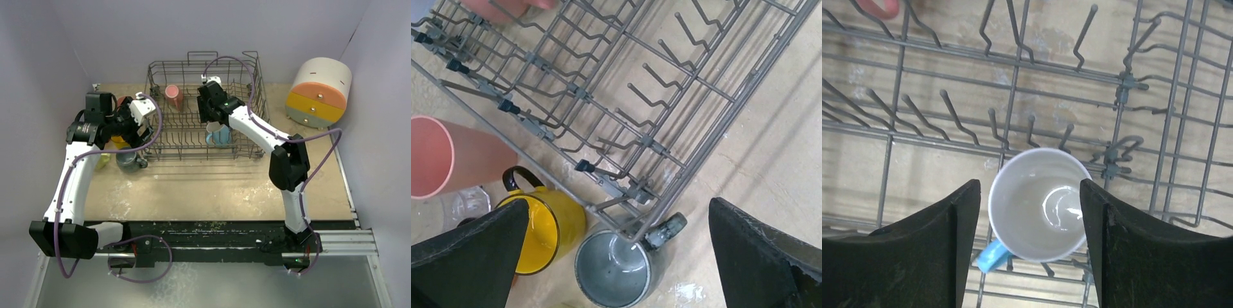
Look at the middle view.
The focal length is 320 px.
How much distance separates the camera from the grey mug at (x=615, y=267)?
approx. 39.2 cm
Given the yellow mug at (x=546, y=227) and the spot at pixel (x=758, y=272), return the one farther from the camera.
the yellow mug at (x=546, y=227)
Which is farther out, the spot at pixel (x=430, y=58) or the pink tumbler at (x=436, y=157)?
the spot at pixel (x=430, y=58)
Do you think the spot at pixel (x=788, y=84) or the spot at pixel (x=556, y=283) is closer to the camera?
the spot at pixel (x=788, y=84)
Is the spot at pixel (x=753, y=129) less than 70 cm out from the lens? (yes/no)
yes
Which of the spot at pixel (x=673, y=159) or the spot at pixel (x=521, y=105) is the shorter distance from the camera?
the spot at pixel (x=673, y=159)
